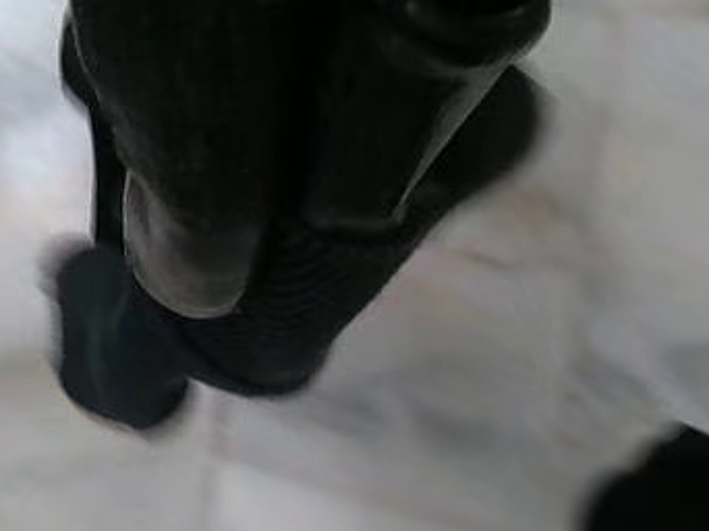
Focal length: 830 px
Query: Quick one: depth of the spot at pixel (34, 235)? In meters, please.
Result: 0.630 meters.
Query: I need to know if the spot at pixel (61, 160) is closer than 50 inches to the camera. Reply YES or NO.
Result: YES.
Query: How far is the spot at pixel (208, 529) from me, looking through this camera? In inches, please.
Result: 26.0 inches.
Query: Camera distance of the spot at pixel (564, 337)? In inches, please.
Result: 27.4 inches.
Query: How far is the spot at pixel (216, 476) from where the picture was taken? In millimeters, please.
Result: 660 millimeters.
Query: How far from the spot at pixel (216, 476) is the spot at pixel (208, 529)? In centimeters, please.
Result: 4.7 centimeters.
